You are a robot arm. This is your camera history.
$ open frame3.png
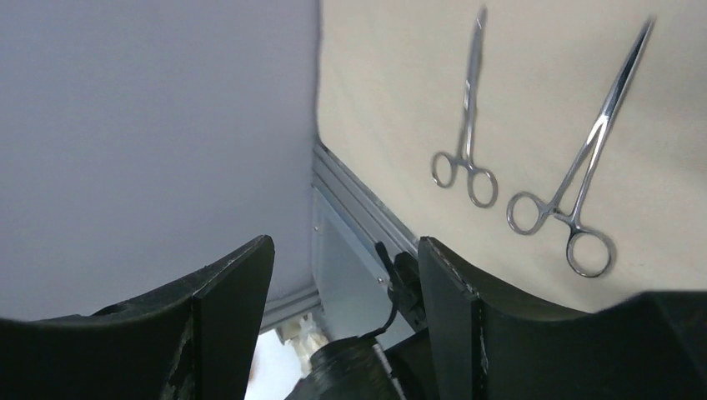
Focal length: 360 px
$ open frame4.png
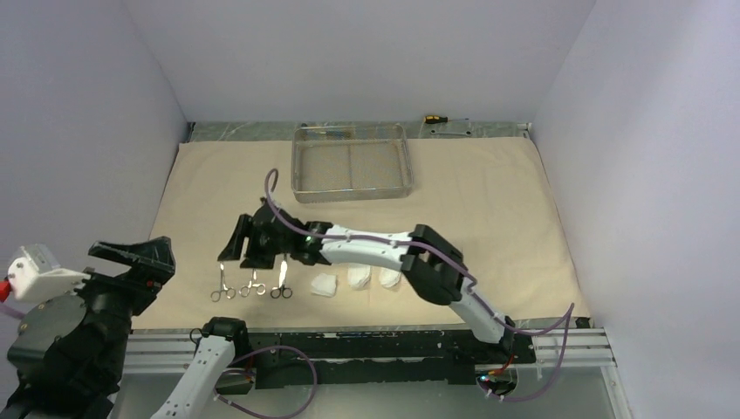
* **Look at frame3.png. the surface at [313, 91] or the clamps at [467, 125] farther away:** The surface at [313, 91]
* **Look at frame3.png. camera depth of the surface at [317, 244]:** 0.557 meters
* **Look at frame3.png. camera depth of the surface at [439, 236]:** 0.303 meters
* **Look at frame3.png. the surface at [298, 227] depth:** 0.549 meters
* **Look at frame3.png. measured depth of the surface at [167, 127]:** 0.366 meters
